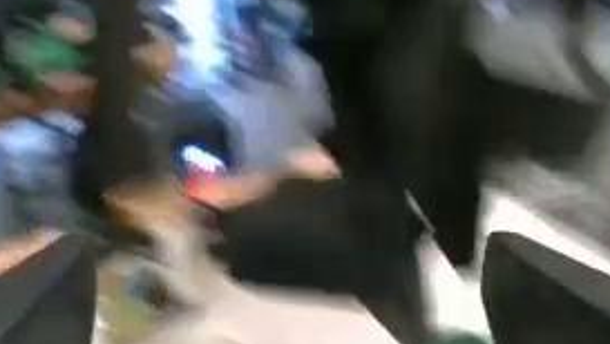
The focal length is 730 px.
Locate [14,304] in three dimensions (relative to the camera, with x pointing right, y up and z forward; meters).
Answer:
(-0.032, -0.015, 0.078)

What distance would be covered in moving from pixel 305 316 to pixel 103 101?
9.23 inches

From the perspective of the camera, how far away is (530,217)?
625 mm

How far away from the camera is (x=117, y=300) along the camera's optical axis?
586mm

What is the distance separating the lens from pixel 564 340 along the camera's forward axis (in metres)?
0.090

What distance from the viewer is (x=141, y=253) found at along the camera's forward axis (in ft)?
2.070

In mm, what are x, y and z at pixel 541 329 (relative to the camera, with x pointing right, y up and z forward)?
(29, -20, 94)

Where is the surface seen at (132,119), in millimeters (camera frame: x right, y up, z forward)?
(-147, 45, 607)

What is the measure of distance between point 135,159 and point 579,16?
18.29 inches

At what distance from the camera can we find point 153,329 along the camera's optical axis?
1.868ft

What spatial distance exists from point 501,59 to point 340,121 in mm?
58

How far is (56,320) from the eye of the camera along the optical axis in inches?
3.35

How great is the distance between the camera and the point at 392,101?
0.253 meters

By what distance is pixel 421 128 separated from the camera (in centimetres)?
25.4

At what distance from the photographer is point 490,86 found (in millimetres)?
252
